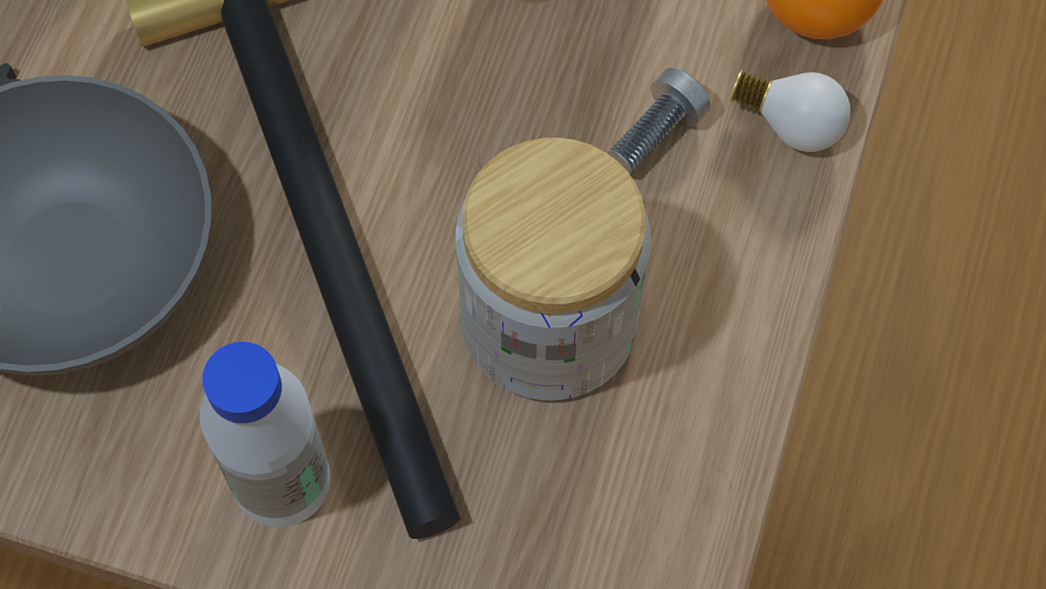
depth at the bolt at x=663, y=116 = 89.9 cm.
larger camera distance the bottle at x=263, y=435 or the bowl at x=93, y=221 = The bowl.
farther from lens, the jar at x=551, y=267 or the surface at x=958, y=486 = The surface at x=958, y=486.
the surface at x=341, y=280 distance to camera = 86.1 cm.
